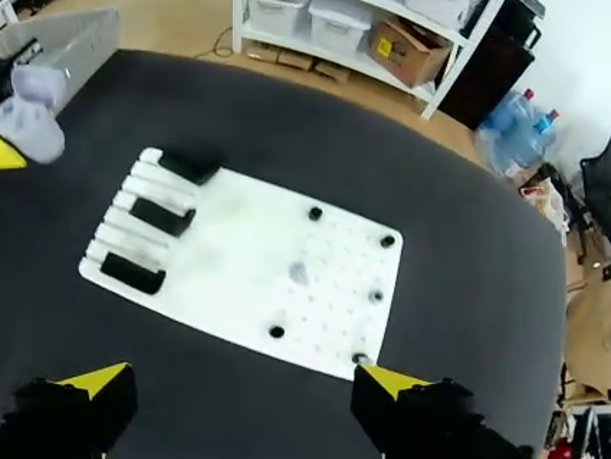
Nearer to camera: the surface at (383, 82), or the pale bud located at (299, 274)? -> the pale bud located at (299, 274)
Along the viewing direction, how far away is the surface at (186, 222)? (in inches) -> 9.6 in
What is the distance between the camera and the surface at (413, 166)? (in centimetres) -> 37.2 cm
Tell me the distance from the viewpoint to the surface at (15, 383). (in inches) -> 6.6 in
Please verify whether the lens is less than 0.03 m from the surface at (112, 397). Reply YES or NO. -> NO
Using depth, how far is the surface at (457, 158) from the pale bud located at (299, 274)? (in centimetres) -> 31.5 cm
